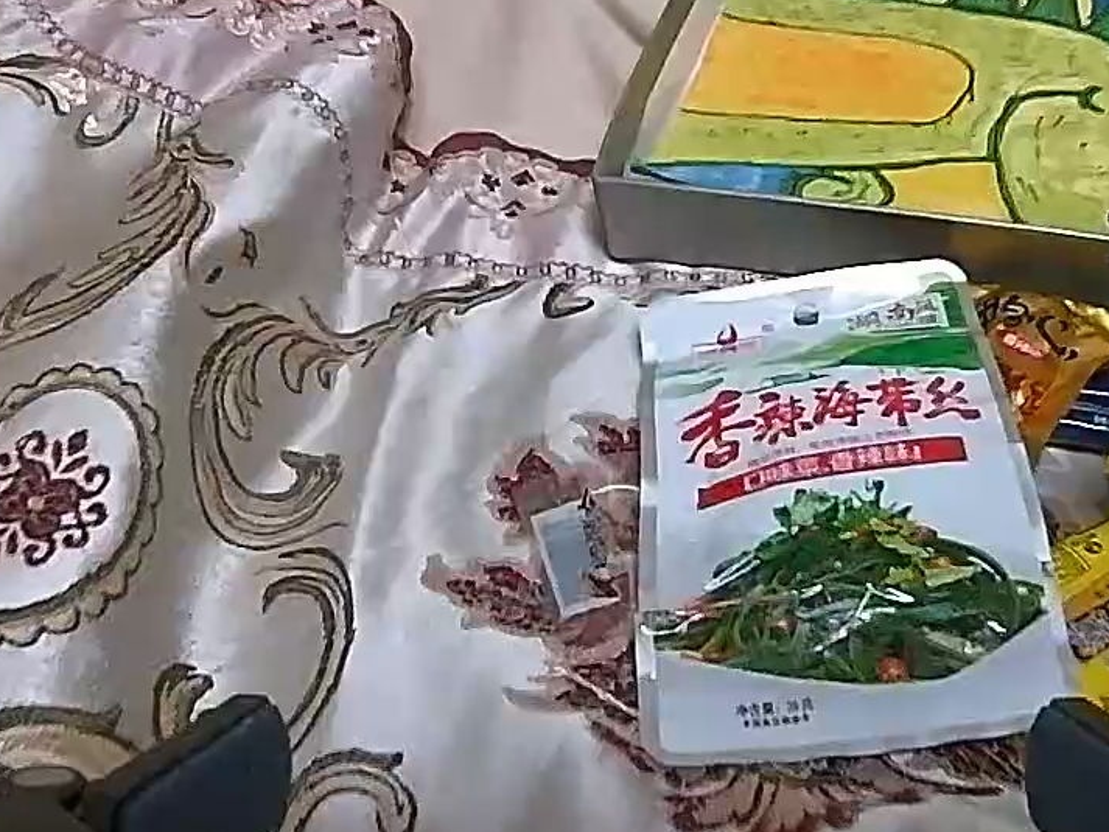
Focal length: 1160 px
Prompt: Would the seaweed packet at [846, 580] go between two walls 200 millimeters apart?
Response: Yes.

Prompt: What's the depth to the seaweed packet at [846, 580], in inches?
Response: I'd say 10.1 inches.

